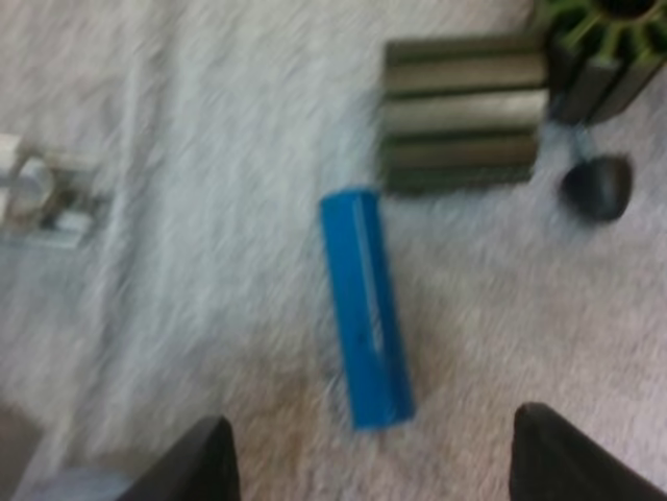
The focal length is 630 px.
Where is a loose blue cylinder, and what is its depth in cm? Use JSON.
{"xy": [365, 307], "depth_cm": 17.3}
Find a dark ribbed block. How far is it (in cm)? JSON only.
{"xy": [464, 116], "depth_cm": 16.0}
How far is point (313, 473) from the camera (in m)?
0.184
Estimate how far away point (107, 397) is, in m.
0.192
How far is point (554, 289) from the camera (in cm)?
18.6
